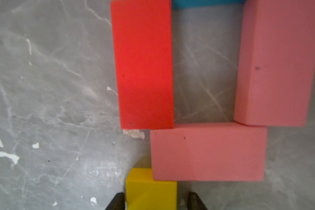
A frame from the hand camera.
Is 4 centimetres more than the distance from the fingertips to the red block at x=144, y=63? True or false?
false

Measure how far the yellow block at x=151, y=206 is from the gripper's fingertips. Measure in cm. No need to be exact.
1 centimetre from the fingertips.

